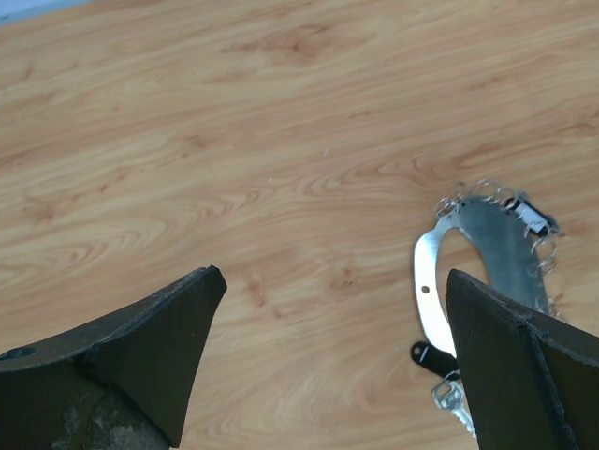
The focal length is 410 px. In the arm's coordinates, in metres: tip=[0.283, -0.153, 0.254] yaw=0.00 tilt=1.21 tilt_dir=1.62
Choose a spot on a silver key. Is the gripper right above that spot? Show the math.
Silver key: at (448, 393)
Going straight down, the gripper lands at: (356, 327)
Offset right in the image ≈ 0.081 m
Offset up in the image ≈ -0.057 m
Image right, in the arm's axes = (cos(yaw), sin(yaw)) = (cos(0.00), sin(0.00)) = (1.000, 0.000)
Image up, in the arm's axes = (-sin(yaw), cos(yaw)) = (0.000, 1.000)
Move = offset right × image right + offset up × image up = 0.081 × (1.000, 0.000) + (-0.057) × (0.000, 1.000) = (0.081, -0.057) m
Goal = tip + move = (0.283, -0.153) + (0.081, -0.057) = (0.364, -0.210) m
Length of the move = √(0.081² + (-0.057)²) = 0.099 m
Lined up (within 0.02 m)? 0.099 ≥ 0.02, so no
